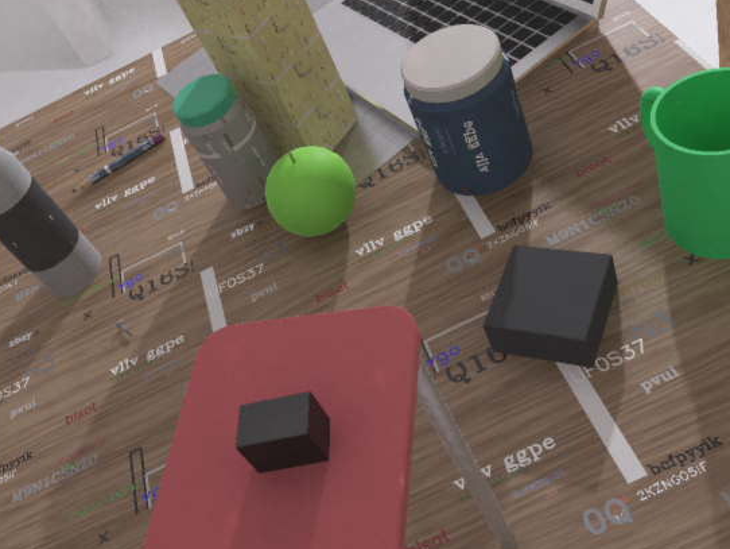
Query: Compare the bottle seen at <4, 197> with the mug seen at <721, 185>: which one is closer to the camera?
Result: mug
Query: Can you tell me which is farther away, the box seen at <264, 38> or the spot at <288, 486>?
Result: box seen at <264, 38>
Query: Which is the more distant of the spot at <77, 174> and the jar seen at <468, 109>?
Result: spot at <77, 174>
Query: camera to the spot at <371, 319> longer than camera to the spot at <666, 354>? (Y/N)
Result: N
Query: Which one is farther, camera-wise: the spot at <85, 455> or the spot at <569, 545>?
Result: spot at <85, 455>
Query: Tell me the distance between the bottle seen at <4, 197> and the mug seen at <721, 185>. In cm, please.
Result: 56.8
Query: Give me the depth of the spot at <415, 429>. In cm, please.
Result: 59.9
